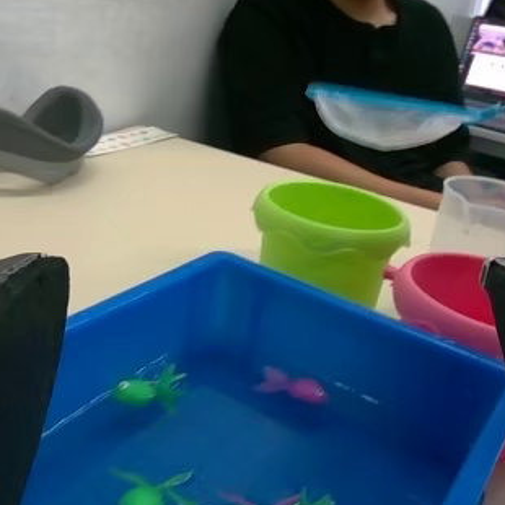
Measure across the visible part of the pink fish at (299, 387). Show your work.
Real span: about 4.0 cm
Edge pixels: (266, 380), (326, 394)
Apparent span = sqrt((326 - 266)^2 + (394 - 380)^2) = 62 px
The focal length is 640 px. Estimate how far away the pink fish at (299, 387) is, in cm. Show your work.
Distance = focal length * real span / apparent span = 640 * 4.0 / 62 = 41.3 cm
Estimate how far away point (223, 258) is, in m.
0.402
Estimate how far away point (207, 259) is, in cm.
39.8
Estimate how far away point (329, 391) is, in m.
0.381
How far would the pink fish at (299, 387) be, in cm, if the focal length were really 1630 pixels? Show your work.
Distance = focal length * real span / apparent span = 1630 * 4.0 / 62 = 105.2 cm
